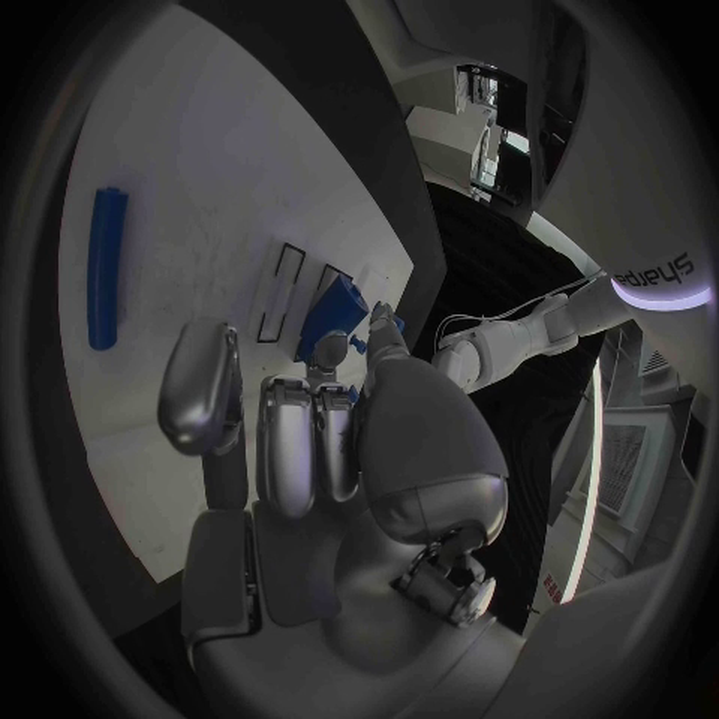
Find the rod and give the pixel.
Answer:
(101, 268)

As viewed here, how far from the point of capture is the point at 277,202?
0.101 meters

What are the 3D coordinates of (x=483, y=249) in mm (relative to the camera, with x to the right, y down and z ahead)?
(830, -564, 1073)

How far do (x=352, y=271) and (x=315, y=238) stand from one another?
2.38 inches

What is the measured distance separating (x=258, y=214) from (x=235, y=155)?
30 mm

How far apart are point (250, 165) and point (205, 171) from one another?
0.024 metres

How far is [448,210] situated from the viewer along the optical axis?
45.95 inches

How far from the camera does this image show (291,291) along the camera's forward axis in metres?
0.141

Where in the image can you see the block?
(333, 316)

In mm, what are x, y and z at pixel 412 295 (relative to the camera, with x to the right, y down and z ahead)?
(121, -104, 400)

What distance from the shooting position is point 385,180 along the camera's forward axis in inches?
6.67

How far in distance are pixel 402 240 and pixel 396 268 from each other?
0.033 metres

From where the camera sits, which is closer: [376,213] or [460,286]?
[376,213]

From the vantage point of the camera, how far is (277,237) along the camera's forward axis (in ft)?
0.367

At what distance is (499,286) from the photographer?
102.5 cm

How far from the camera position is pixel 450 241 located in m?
1.183

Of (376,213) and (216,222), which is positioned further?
(376,213)

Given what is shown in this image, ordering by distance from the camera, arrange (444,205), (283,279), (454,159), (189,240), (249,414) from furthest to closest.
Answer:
(444,205) > (454,159) > (249,414) > (283,279) > (189,240)

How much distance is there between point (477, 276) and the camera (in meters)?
1.101
